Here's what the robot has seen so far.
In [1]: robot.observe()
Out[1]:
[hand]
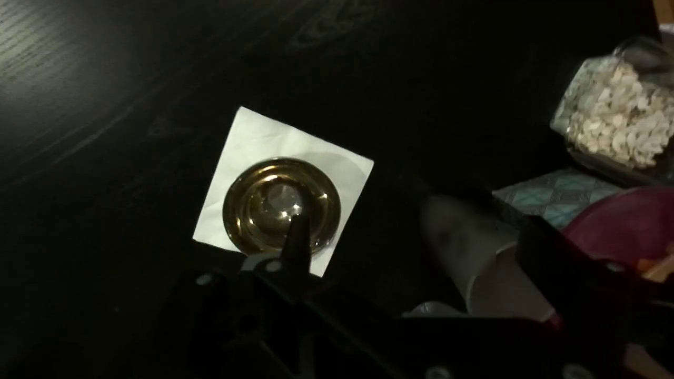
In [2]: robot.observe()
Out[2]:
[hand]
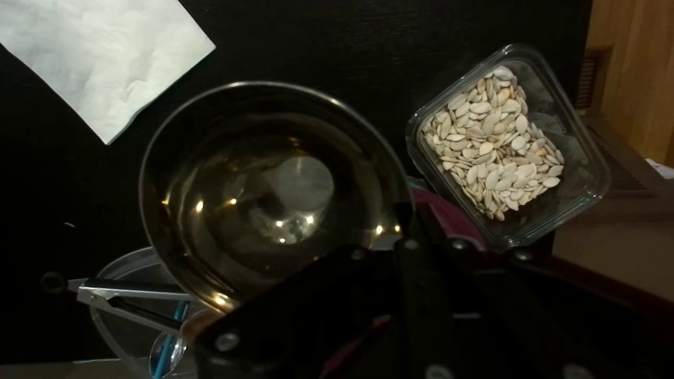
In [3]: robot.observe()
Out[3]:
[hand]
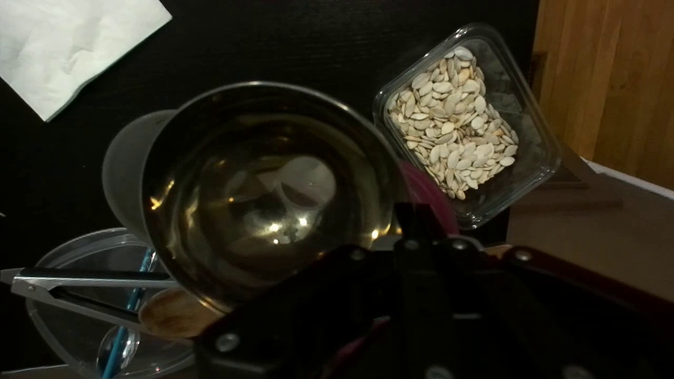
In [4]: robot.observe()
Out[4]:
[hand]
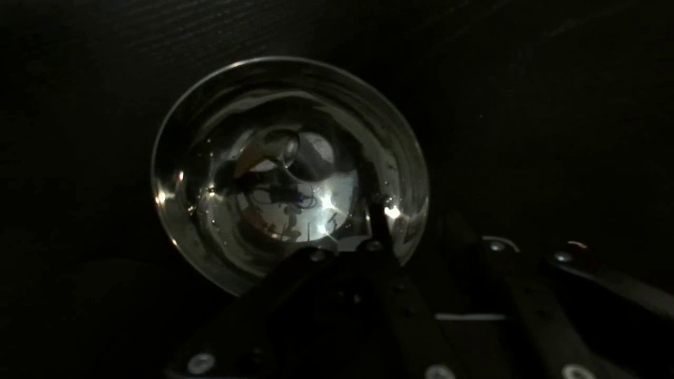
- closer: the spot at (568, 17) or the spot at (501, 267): The spot at (501, 267)
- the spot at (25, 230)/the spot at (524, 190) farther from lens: The spot at (25, 230)
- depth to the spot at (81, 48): 0.212 m
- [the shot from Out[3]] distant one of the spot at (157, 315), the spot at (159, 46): The spot at (159, 46)
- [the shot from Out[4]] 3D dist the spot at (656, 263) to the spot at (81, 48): 0.355 m
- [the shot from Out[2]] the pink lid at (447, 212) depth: 0.294 m
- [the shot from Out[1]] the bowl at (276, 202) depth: 0.432 m
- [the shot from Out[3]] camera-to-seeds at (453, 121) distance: 0.419 m
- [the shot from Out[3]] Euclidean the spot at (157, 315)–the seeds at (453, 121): 0.336 m
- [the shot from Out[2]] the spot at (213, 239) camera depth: 0.202 m
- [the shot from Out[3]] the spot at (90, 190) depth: 0.420 m
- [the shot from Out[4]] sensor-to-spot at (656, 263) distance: 0.233 m
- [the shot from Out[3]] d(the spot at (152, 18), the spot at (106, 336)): 0.328 m
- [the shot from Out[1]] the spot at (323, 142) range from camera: 0.441 m
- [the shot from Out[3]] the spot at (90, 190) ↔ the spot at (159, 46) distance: 0.175 m
